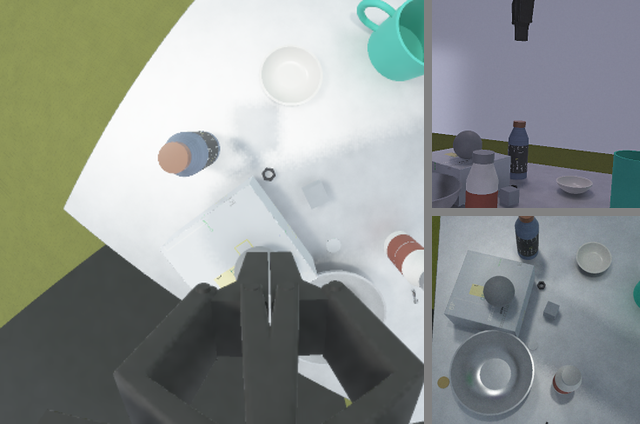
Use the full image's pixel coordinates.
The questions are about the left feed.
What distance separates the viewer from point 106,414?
52.3 centimetres

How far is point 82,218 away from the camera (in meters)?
0.50

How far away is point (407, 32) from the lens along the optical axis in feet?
1.13

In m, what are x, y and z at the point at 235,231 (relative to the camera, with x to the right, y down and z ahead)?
(0.028, 0.023, 0.387)

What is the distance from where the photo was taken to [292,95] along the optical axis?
394 millimetres

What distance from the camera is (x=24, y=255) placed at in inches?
63.85

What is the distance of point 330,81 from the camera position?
0.39 meters

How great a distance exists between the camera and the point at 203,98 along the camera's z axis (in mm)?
421

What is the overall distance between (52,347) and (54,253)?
1109mm

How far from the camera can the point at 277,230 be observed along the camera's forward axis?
377 millimetres

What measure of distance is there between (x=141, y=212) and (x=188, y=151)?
0.19 meters

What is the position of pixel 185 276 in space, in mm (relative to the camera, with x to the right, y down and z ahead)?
(-34, 80, 413)

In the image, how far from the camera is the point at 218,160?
0.44m

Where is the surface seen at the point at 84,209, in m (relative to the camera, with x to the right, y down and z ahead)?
(-0.198, -0.004, 0.493)
